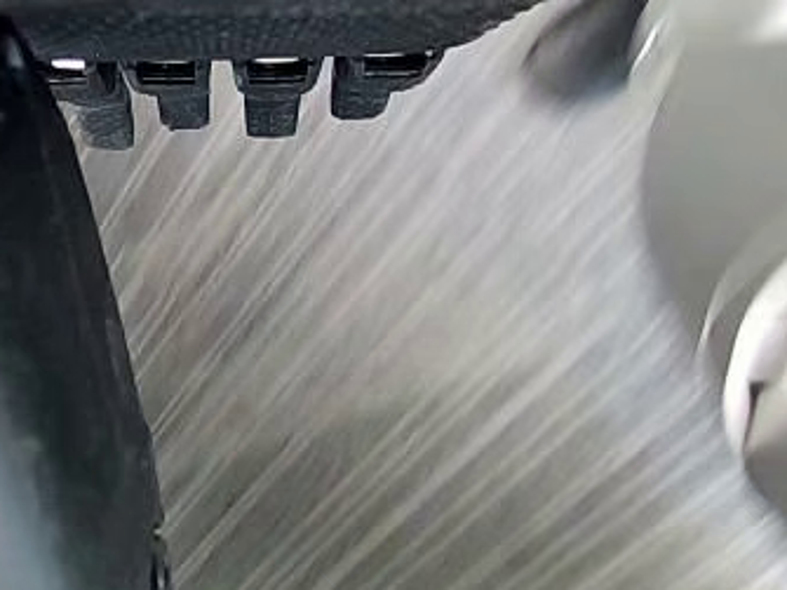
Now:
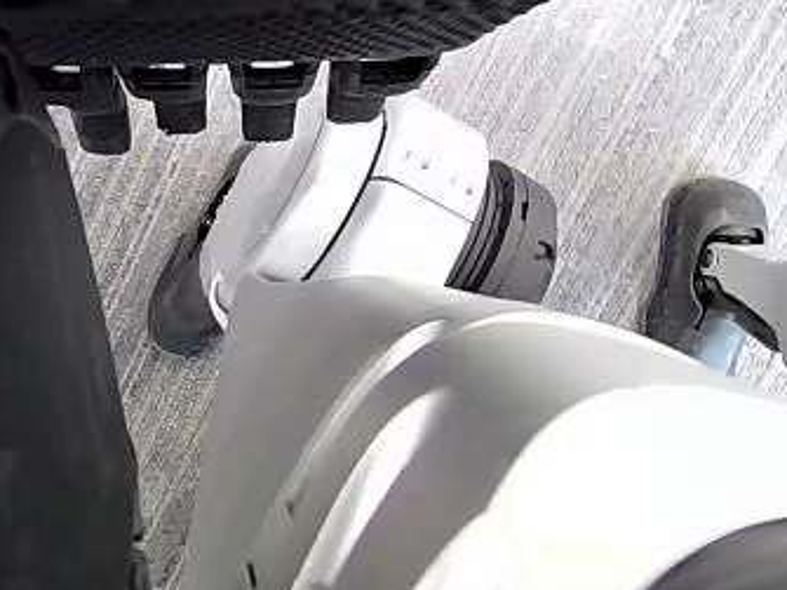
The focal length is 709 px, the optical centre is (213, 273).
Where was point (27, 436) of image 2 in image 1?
on the gripper
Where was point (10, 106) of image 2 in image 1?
on the gripper
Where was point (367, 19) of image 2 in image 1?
on the gripper
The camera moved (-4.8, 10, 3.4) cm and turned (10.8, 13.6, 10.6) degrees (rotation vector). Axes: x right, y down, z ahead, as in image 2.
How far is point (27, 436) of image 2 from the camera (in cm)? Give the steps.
Match in image 1: it moves with the camera, so can't triangulate
Depth by eye ~ 5.9 cm
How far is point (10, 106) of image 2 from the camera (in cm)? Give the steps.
Match in image 1: it moves with the camera, so can't triangulate
Depth by eye ~ 6.2 cm
